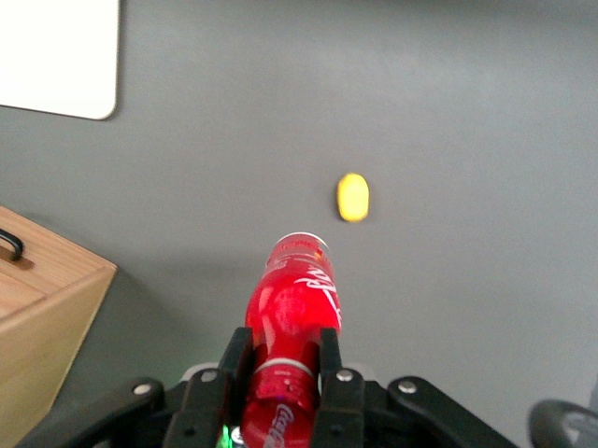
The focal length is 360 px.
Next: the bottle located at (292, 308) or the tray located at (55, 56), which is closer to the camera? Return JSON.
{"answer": "bottle"}
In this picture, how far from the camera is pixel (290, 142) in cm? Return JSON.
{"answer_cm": 62.7}
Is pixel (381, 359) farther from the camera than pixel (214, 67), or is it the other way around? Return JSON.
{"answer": "pixel (381, 359)"}
